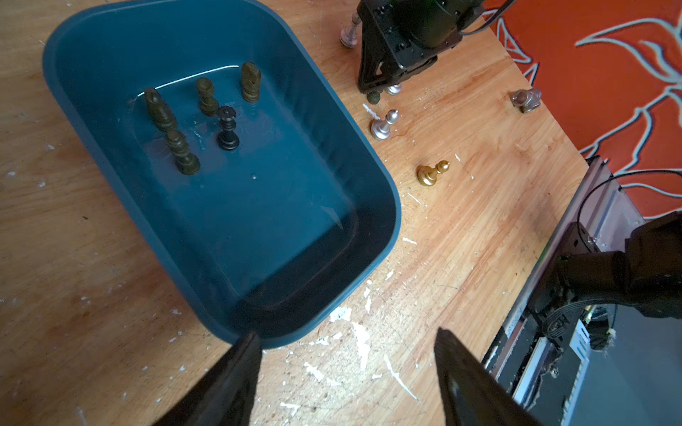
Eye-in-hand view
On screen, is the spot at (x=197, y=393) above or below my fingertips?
The spot at (x=197, y=393) appears below the fingertips in the image.
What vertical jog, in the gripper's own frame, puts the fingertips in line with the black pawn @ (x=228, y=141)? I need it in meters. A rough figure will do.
Move the gripper 0.04 m up.
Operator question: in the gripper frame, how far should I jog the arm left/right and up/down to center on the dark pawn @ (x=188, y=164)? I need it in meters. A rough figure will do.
Go 0.13 m to the left and 0.03 m up.
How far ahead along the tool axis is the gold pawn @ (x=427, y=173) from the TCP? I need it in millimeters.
The gold pawn @ (x=427, y=173): 216 mm.
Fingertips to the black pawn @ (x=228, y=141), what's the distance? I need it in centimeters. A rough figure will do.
The black pawn @ (x=228, y=141) is 19 cm away.
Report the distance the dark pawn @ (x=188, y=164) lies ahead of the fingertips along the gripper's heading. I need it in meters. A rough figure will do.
Looks like 0.13 m.
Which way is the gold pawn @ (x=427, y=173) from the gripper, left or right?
Right, that's it.
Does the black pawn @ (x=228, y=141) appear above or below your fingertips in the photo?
The black pawn @ (x=228, y=141) appears above the fingertips in the photo.
